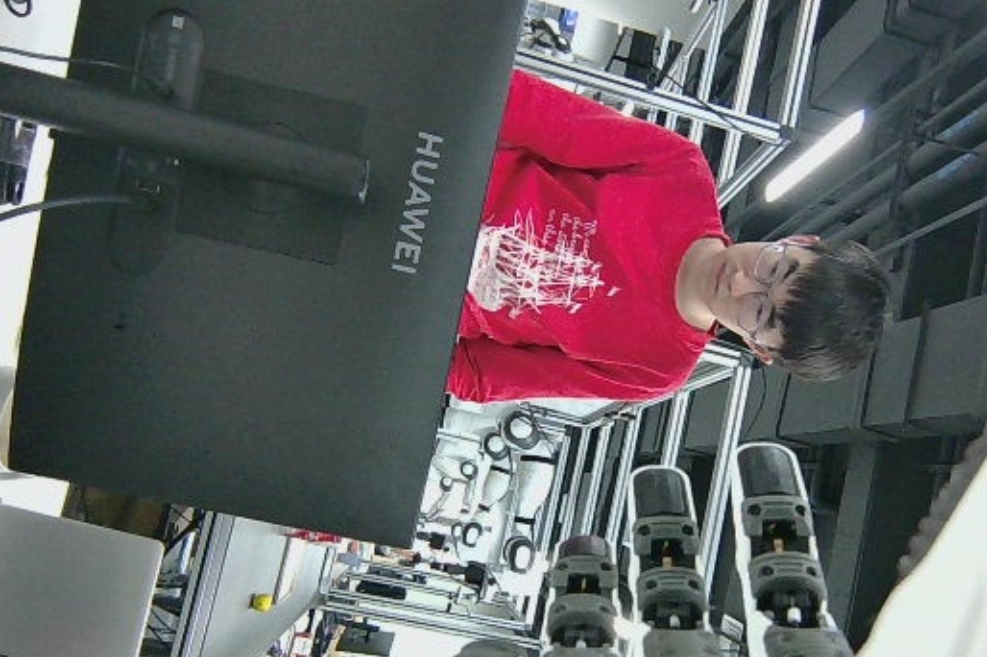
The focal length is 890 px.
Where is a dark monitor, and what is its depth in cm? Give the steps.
Location: (237, 344)
Edges: (51, 171), (471, 252)
Apparent size = √((471 - 51)² + (252 - 171)²) = 428 px
Real size ≈ 30.9 cm
Distance = focal length × real size / apparent size = 890 × 30.9 / 428 = 64.3 cm
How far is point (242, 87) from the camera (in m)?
0.646
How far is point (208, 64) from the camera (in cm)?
64.4
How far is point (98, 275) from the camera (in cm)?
64.9
